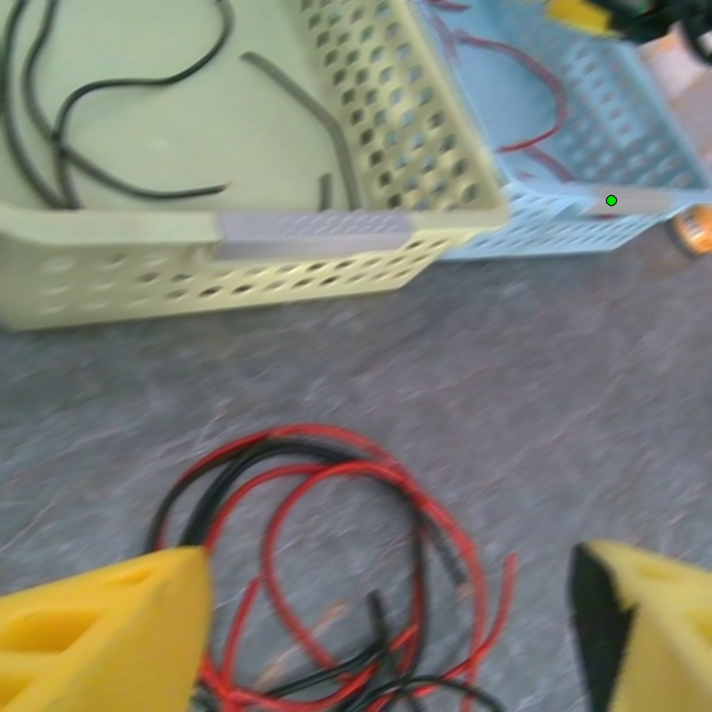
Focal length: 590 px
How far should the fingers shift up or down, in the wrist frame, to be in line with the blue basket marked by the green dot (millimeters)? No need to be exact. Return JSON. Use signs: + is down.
{"down_mm": -12}

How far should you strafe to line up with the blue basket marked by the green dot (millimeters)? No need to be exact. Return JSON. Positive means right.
{"right_mm": 119}

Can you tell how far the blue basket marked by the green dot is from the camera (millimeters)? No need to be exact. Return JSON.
{"estimate_mm": 313}

